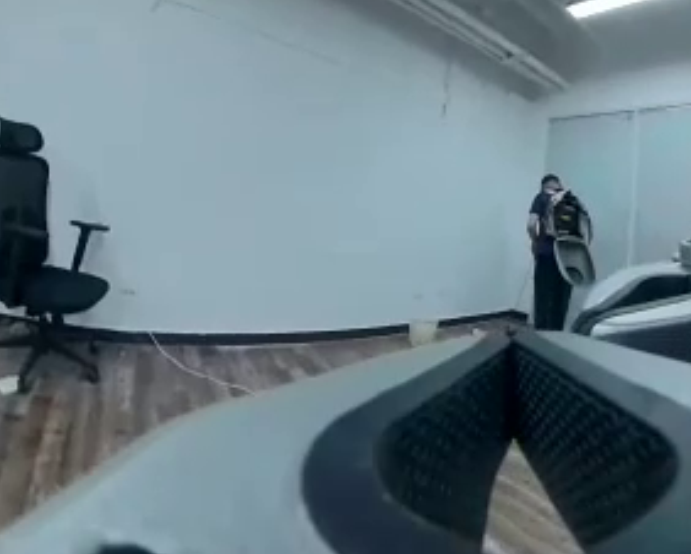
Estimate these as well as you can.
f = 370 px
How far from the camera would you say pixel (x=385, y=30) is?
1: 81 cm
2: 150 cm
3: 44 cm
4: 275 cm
4
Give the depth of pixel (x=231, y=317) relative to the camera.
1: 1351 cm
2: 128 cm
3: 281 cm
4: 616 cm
3
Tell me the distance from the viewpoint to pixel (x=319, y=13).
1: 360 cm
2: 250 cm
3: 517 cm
2
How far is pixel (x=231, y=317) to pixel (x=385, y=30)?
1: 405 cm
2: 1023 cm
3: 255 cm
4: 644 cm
3
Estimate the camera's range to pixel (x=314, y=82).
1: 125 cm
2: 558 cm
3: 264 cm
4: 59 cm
3
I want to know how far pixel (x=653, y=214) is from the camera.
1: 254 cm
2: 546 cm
1
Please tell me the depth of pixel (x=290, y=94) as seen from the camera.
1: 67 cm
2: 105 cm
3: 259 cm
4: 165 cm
3
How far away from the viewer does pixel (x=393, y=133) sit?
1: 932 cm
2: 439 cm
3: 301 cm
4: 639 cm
3
